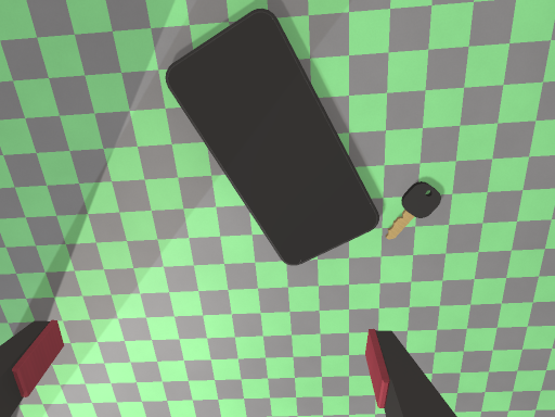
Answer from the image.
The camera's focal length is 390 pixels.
Question: What's the range from the camera to the phone near column 273, row 138? Answer in m. A rough figure will do.
Answer: The range from the camera to the phone near column 273, row 138 is 0.23 metres.

Question: which is deeper the key near column 415, row 206 or the spot at pixel column 231, row 368
Answer: Of the key near column 415, row 206 and the spot at pixel column 231, row 368, the one sitting further away is the spot at pixel column 231, row 368.

Question: The spot at pixel column 549, row 184 is less than 0.1 metres from camera, true? Return a boolean.
Answer: false

Question: Tell me how far into the scene the spot at pixel column 386, row 102 sits, measured from the camera. Answer in m. A rough figure will do.
Answer: In camera coordinates, the spot at pixel column 386, row 102 has a depth of 0.23 metres.

Question: What's the depth of the spot at pixel column 323, row 162 in this frame? Answer in m. A rough figure will do.
Answer: The camera depth at the spot at pixel column 323, row 162 is 0.24 metres.

Question: How far off is the spot at pixel column 319, row 169 from whoever took this picture? Answer in m. A rough figure will do.
Answer: As far as I can tell, the spot at pixel column 319, row 169 is 0.24 metres from the camera.

Question: What's the camera depth reading for the spot at pixel column 3, row 140? Answer in m. A rough figure will do.
Answer: From the lens, the spot at pixel column 3, row 140 is about 0.25 metres away.

Question: How far does the key near column 415, row 206 sit from the phone near column 273, row 138? Answer in m. A rough figure will do.
Answer: The actual distance between the phone near column 273, row 138 and the key near column 415, row 206 is close to 0.10 metres.

